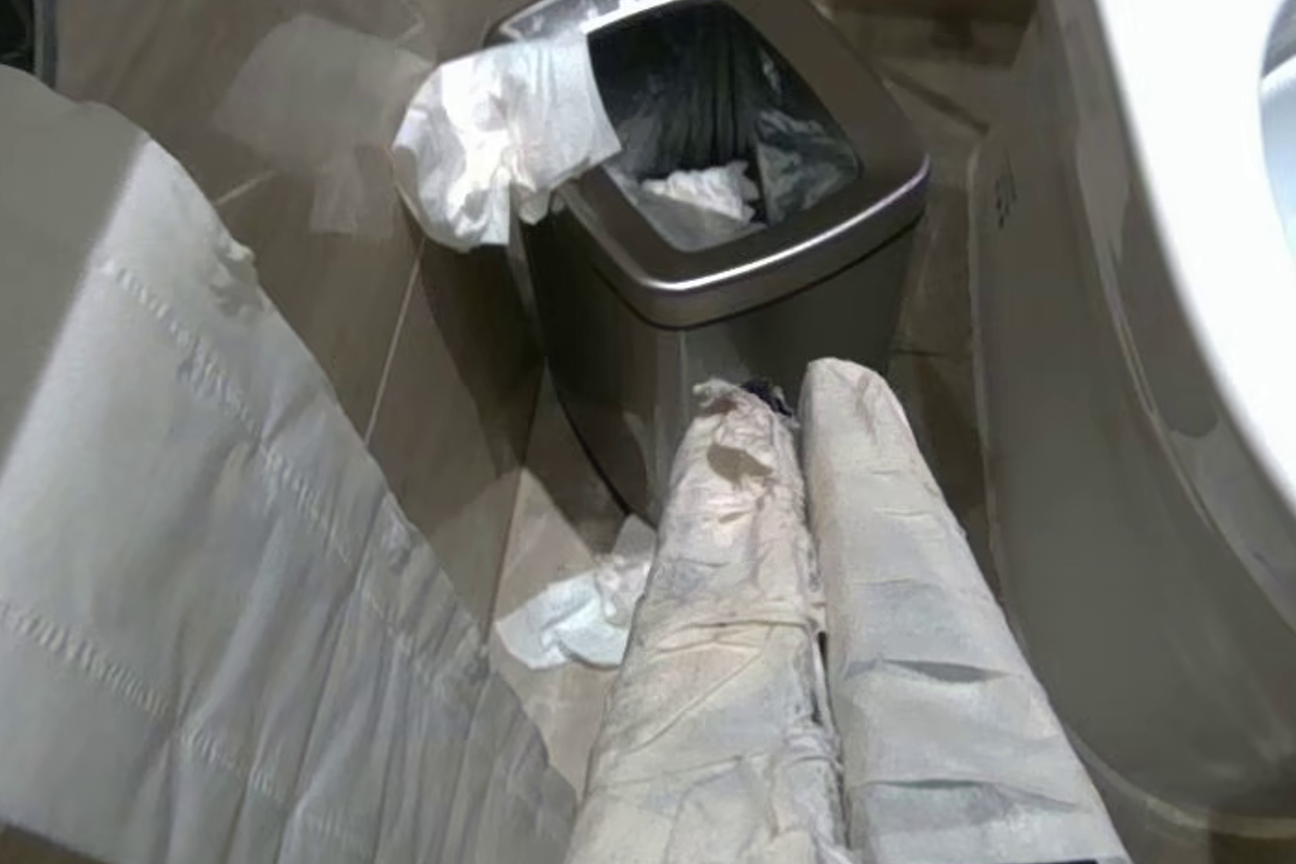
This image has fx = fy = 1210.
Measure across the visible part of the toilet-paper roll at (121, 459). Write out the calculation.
True size ≈ 10.4 cm
Edge pixels: (13, 825), (201, 193)
Apparent size = √((201 − 13)² + (825 − 193)²) = 659 px
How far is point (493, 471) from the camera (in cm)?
80.0
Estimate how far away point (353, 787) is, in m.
0.294
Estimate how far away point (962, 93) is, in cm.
106.8
